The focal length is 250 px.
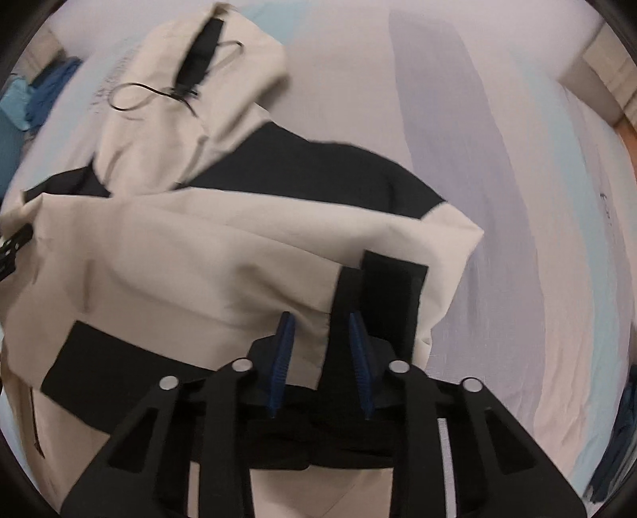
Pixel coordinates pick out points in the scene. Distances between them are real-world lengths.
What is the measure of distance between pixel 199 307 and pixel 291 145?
0.138 metres

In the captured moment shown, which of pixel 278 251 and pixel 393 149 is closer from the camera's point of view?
pixel 278 251

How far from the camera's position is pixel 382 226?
0.128m

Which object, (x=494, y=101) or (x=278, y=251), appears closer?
(x=278, y=251)

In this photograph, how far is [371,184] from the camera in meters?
0.168

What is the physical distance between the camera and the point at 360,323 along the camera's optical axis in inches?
4.20

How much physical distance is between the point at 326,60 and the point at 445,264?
0.946ft

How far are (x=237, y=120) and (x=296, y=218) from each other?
0.134 metres

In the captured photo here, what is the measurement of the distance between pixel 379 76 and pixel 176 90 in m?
0.242

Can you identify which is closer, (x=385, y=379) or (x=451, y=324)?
(x=385, y=379)

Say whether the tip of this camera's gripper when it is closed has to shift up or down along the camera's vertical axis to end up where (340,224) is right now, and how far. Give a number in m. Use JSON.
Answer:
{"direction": "up", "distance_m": 0.056}

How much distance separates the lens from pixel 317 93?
0.707ft

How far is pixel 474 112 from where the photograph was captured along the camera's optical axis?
22.1cm

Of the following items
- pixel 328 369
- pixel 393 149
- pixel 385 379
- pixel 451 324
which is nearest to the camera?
pixel 385 379

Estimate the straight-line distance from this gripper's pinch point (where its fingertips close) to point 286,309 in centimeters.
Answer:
2.3

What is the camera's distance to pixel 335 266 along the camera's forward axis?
0.413 ft

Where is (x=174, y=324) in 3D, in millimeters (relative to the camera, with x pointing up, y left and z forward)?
(-43, 98, 137)

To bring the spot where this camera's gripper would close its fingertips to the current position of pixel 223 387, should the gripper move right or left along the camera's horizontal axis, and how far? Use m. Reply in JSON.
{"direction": "left", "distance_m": 0.032}

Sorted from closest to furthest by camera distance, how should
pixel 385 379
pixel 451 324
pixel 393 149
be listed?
pixel 385 379 → pixel 451 324 → pixel 393 149

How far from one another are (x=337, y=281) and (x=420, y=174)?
130mm

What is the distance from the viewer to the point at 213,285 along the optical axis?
13.2 cm

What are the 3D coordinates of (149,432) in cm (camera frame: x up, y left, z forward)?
(-5.3, 5.3, 4.6)

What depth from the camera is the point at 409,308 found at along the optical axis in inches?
4.51

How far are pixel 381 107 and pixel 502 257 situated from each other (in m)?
0.187

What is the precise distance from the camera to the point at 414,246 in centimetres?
12.5

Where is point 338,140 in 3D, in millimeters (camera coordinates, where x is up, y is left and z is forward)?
(105, -14, 195)

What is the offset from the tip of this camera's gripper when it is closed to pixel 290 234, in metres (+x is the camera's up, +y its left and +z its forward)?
(0.051, 0.019, 0.004)
